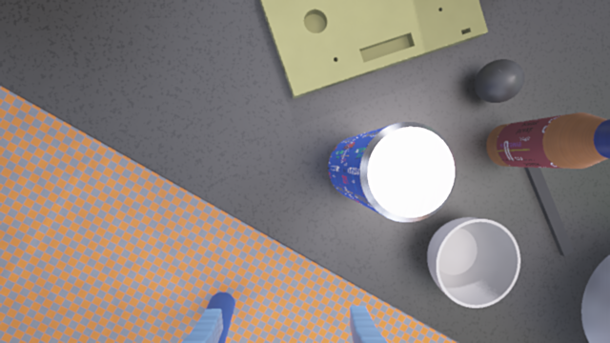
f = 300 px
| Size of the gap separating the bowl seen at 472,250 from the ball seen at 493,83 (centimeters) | 11.8 |
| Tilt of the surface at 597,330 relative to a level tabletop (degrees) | 70 |
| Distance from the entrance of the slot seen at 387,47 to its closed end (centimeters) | 0.9 |
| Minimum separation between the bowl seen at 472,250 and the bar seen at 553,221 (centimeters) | 7.4 |
